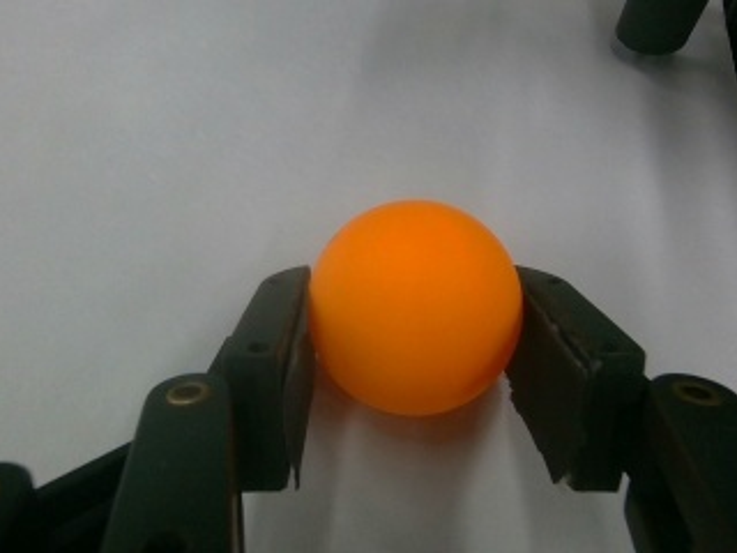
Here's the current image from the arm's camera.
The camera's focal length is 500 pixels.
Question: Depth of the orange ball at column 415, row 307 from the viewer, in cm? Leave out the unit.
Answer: 7.0

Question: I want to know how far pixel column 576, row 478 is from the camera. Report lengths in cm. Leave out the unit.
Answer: 7.1

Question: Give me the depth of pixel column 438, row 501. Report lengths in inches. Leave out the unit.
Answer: 3.9

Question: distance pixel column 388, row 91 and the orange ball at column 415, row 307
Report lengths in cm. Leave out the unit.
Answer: 11.2

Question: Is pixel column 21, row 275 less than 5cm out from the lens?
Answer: No

